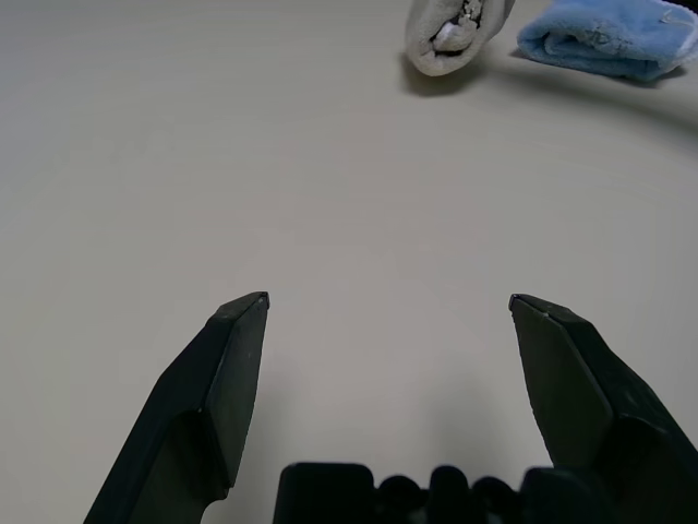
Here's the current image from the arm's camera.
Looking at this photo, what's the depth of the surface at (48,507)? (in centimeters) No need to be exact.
The camera is 15 cm from the surface at (48,507).
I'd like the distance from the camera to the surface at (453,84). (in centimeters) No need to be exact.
I'd say 43 cm.
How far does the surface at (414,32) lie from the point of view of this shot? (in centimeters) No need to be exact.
36 cm or so.
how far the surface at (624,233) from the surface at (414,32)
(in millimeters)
Roughly 234 mm in a straight line.
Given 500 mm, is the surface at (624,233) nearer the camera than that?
Yes.
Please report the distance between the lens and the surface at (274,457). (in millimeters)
162 mm.
